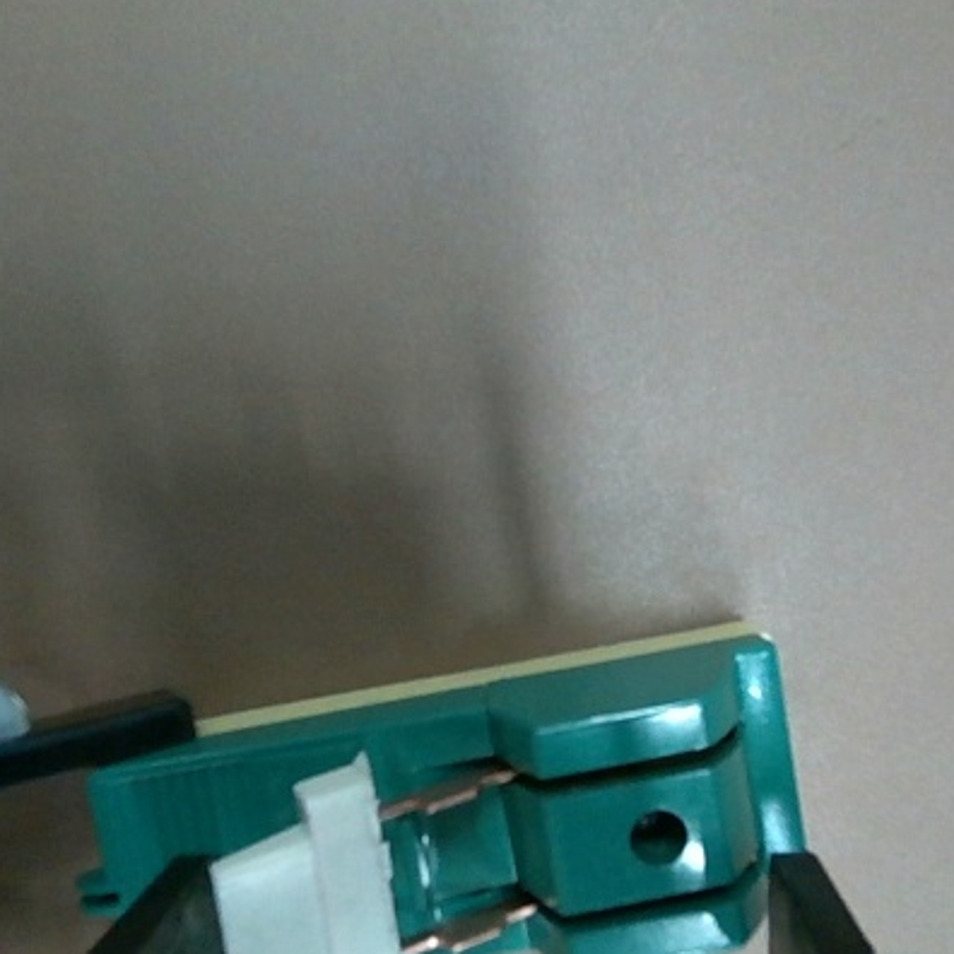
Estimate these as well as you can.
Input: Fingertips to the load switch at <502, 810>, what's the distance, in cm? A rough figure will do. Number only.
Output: 2
